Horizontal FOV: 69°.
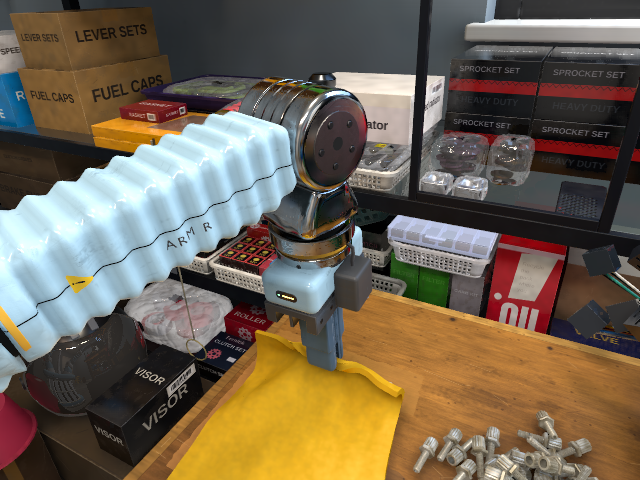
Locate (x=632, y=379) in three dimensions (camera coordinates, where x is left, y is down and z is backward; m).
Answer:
(-0.319, 0.142, -0.477)

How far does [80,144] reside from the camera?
0.882 metres

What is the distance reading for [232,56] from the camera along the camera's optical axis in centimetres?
122.6

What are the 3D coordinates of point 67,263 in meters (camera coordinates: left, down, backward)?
(0.120, 0.011, -0.222)

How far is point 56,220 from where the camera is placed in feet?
0.721

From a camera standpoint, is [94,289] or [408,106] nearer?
[94,289]

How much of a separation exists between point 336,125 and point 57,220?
0.172 meters

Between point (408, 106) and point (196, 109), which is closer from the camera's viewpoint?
point (408, 106)

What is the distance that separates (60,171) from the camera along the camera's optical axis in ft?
3.470

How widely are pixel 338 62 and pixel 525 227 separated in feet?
2.317

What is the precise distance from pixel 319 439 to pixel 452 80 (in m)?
0.526

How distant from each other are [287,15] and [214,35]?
0.233 meters

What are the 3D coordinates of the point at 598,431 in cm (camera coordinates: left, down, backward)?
(-25.2, 17.4, -42.4)

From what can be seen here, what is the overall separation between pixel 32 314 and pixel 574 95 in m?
0.659

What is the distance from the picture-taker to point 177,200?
0.253 metres

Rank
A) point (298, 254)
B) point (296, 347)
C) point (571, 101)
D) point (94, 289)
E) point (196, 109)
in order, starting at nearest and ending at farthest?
point (94, 289), point (298, 254), point (296, 347), point (571, 101), point (196, 109)

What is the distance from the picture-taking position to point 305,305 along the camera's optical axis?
0.359 metres

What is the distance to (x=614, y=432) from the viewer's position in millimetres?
423

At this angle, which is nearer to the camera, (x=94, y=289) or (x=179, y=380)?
(x=94, y=289)

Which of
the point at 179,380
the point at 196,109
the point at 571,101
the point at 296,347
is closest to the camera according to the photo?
the point at 296,347

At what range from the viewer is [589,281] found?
66.1cm

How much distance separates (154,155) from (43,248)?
0.080 meters

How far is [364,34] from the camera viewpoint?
103.9cm
